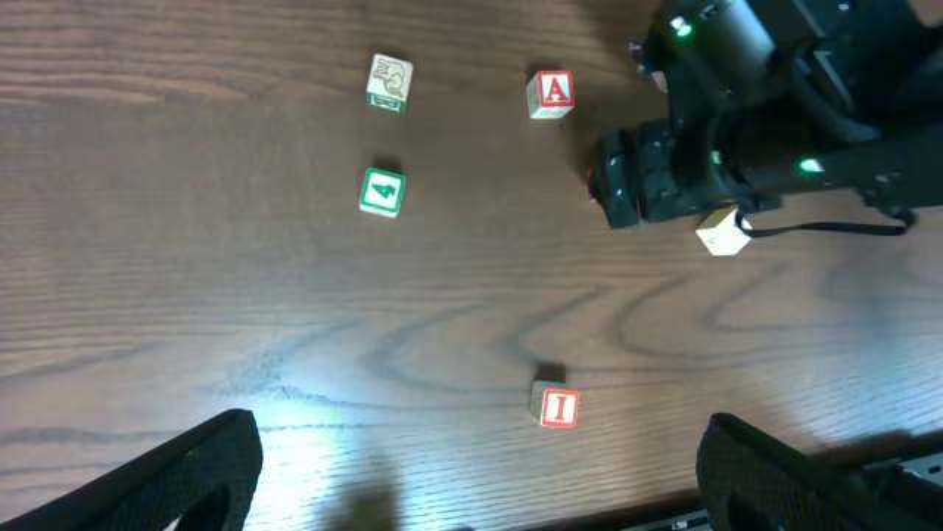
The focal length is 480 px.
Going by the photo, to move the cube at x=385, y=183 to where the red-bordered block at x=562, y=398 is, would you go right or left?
right
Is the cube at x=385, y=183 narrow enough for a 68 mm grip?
yes
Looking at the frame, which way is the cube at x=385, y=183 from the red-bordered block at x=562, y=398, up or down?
up
